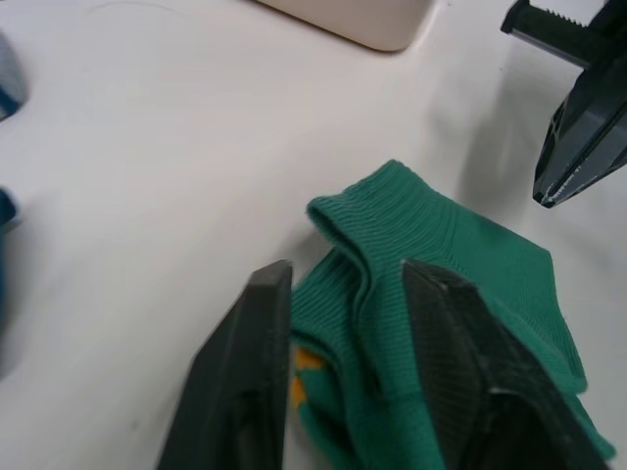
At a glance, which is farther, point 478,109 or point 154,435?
point 478,109

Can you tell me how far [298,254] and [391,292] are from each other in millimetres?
55

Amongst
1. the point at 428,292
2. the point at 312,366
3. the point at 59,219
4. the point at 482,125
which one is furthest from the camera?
the point at 482,125

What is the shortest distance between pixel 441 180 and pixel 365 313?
0.383 ft

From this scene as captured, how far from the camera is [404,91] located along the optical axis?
0.246 metres

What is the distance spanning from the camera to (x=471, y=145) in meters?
0.223

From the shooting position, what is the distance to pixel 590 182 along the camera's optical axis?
5.15 inches

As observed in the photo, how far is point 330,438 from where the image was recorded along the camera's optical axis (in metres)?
0.102

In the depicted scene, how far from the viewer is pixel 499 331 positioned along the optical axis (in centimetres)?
6.5

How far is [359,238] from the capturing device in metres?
0.117

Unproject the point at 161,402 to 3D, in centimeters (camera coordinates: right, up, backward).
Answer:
(-4.7, -5.2, -11.7)

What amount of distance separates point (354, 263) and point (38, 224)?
0.393 ft

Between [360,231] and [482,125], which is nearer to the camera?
[360,231]

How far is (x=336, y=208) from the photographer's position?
121 mm

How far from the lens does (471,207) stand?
19.2cm

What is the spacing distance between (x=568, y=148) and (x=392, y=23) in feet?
0.512

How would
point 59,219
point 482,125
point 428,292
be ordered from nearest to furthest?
point 428,292, point 59,219, point 482,125

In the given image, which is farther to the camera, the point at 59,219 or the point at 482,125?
the point at 482,125

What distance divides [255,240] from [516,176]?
0.151 meters

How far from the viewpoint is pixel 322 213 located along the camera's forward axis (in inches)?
4.66

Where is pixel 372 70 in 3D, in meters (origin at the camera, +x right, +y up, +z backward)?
(0.039, 0.109, -0.256)

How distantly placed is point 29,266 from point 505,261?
178mm

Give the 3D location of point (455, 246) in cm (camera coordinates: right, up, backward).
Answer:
(5.3, -0.5, -14.4)
